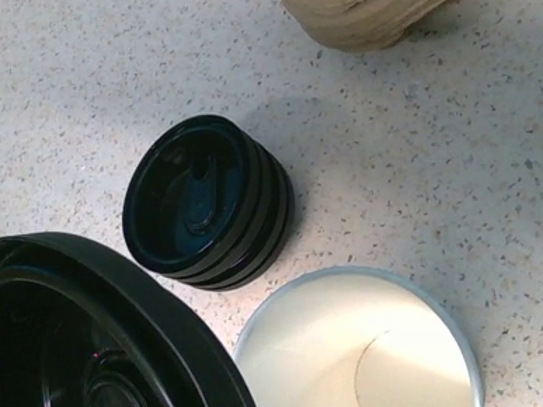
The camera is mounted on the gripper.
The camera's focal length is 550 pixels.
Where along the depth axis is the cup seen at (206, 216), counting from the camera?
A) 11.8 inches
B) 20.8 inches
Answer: A
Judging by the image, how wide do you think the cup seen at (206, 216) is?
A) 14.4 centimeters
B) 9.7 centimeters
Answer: B
